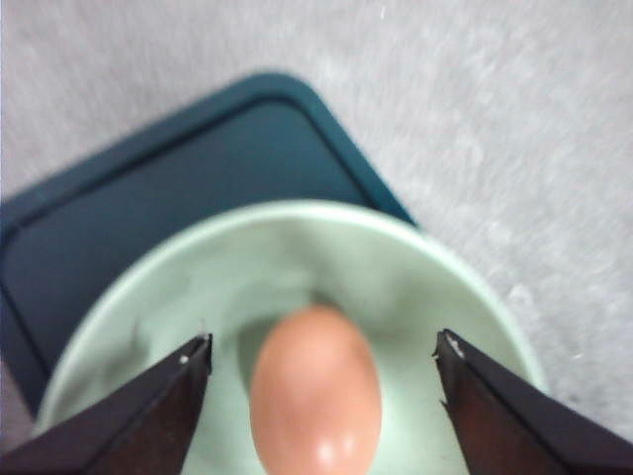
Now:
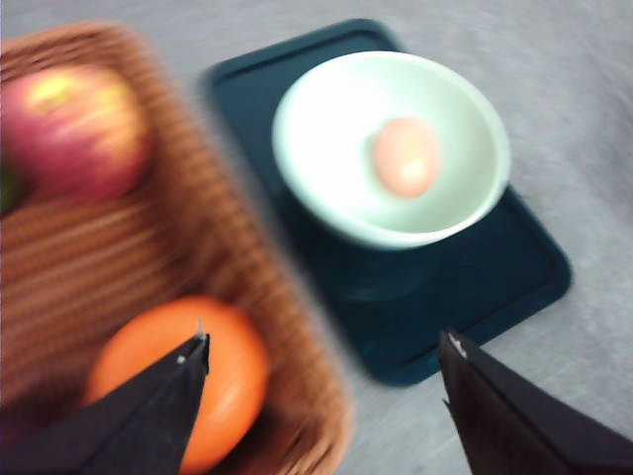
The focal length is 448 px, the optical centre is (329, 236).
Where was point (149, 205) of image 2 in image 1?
out of view
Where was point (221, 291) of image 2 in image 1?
out of view
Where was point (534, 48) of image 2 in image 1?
[564, 83]
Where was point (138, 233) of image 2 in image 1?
out of view
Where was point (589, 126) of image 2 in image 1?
out of view
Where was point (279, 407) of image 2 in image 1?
out of view
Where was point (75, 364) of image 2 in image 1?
out of view
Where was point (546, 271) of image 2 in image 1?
out of view
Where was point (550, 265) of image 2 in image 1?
out of view
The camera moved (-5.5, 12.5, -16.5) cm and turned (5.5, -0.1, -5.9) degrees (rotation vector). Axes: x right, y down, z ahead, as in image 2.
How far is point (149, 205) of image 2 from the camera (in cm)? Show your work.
Same point in image 1: out of view, so can't triangulate
Estimated depth ≈ 29.1 cm
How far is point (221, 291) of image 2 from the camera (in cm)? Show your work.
Same point in image 1: out of view, so can't triangulate
Estimated depth ≈ 25.3 cm
